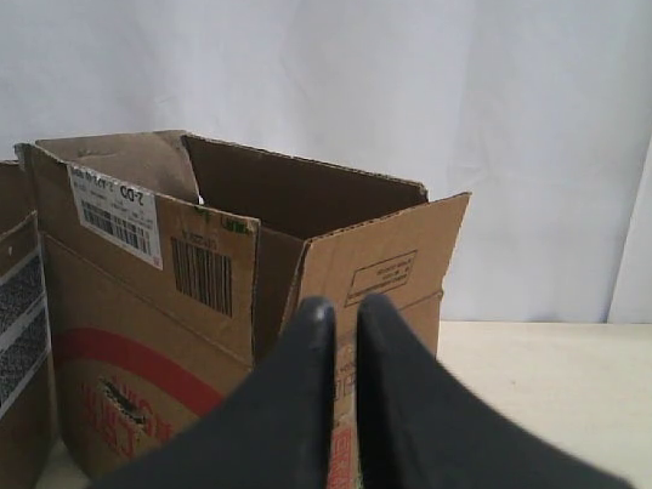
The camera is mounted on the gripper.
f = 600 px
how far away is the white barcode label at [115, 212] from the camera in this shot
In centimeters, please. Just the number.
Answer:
29.9
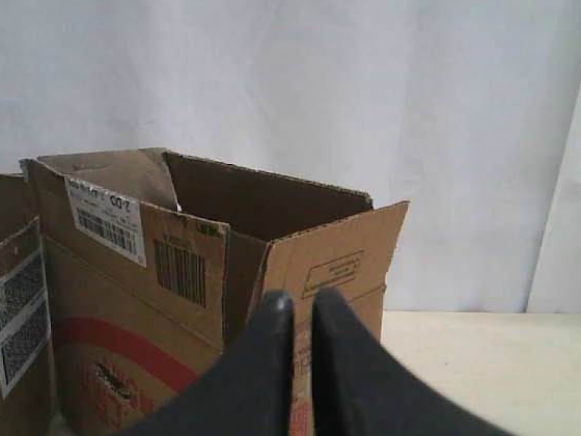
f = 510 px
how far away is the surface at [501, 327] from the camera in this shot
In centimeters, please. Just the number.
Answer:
67.2
